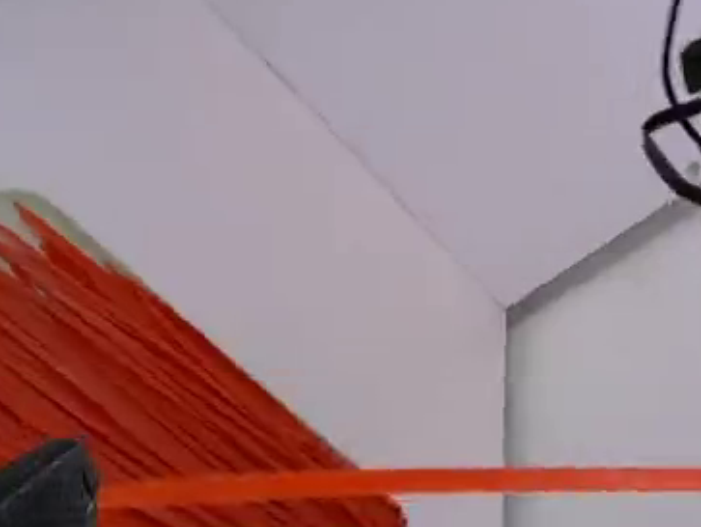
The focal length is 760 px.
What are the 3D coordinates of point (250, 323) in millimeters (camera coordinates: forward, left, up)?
(592, 73, -44)

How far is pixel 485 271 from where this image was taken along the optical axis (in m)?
0.95

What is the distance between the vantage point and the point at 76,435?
429mm

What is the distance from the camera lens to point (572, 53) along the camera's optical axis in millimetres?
786

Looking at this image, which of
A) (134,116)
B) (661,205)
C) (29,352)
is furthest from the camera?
(661,205)

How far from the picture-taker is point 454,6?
0.78m

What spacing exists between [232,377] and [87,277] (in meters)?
0.12

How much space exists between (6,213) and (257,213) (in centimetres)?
23.6

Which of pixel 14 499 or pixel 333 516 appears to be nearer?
pixel 14 499

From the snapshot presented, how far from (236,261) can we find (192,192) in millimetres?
67

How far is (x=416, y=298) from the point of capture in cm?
81.4

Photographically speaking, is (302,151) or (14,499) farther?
(302,151)

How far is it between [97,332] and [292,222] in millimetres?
262

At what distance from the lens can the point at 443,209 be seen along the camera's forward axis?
91.4cm

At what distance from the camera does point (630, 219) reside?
2.899 feet

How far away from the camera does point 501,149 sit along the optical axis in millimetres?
860

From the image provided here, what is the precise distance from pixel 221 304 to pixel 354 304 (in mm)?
170

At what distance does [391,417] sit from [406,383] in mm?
56

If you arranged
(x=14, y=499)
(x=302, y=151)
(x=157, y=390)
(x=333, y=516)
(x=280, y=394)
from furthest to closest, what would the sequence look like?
(x=302, y=151)
(x=280, y=394)
(x=333, y=516)
(x=157, y=390)
(x=14, y=499)

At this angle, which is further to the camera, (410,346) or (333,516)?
(410,346)

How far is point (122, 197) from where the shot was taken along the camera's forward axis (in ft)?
1.84

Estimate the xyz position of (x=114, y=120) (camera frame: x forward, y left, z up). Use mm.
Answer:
(600, 178, 111)

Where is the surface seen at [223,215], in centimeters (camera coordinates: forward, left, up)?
(64.0, 10.2, 4.1)
